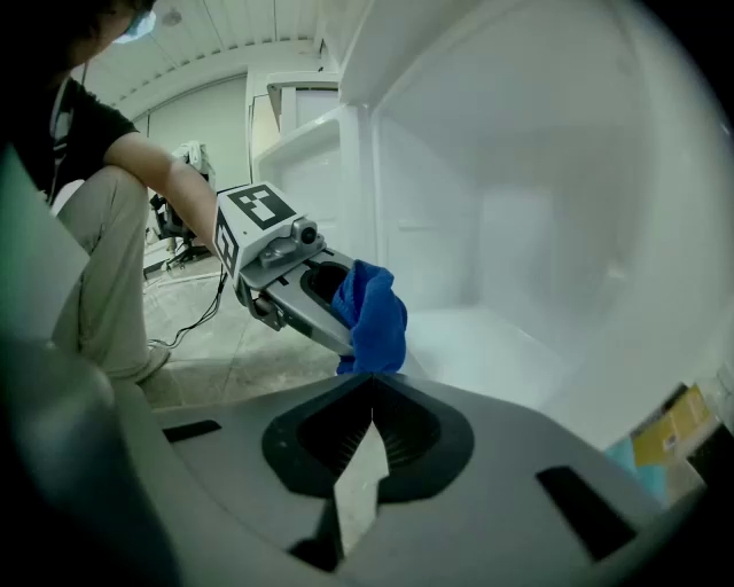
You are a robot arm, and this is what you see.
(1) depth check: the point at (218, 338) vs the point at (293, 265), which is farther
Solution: Of the point at (218, 338) and the point at (293, 265), the camera is farther from the point at (218, 338).
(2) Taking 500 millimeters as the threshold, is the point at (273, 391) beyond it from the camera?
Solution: no
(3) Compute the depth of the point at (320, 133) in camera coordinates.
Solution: Looking through the camera, the point at (320, 133) is about 218 millimeters away.
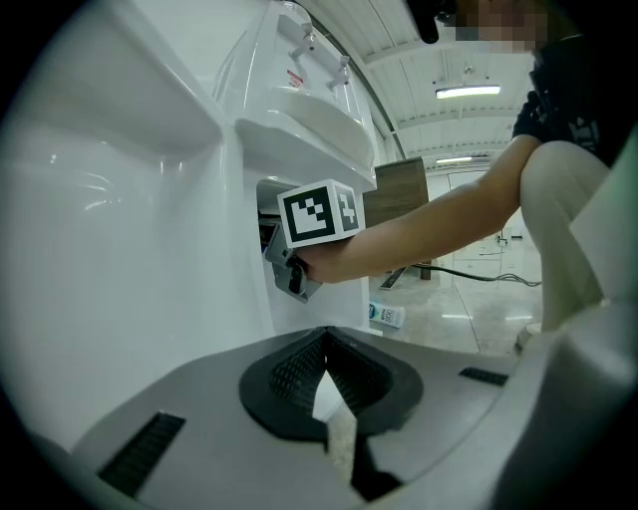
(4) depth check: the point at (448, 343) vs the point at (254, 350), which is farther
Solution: Of the point at (448, 343) and the point at (254, 350), the camera is farther from the point at (448, 343).
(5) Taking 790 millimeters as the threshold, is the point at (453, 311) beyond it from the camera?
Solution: no
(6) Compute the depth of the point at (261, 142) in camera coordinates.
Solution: Looking through the camera, the point at (261, 142) is about 118 millimeters away.
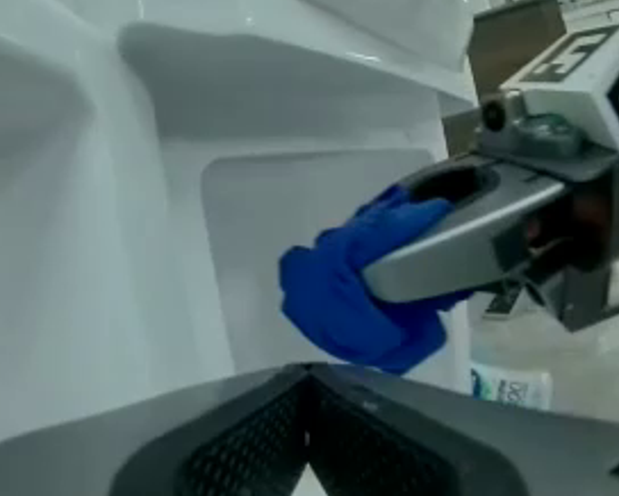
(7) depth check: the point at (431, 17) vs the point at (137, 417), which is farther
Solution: Of the point at (431, 17) and the point at (137, 417), the camera is farther from the point at (431, 17).
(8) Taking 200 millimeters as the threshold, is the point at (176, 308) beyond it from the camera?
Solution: no
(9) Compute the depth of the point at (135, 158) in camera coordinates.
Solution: Looking through the camera, the point at (135, 158) is about 81 millimeters away.
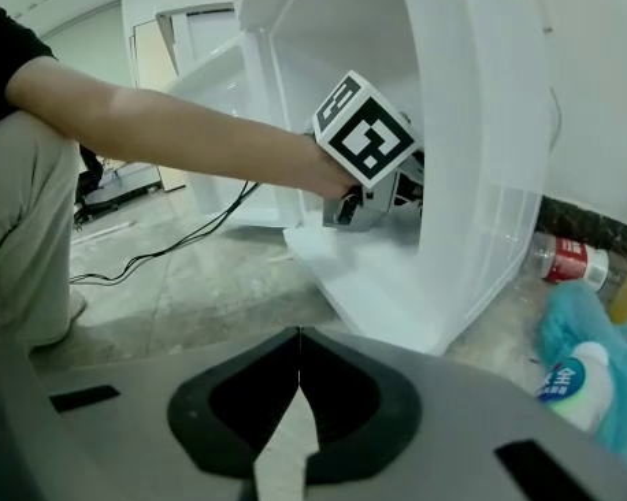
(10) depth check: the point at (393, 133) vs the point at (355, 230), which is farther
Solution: Of the point at (393, 133) and the point at (355, 230), the camera is farther from the point at (355, 230).
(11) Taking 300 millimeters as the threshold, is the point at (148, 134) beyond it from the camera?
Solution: no
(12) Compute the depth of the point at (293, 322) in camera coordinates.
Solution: Looking through the camera, the point at (293, 322) is about 262 millimeters away.
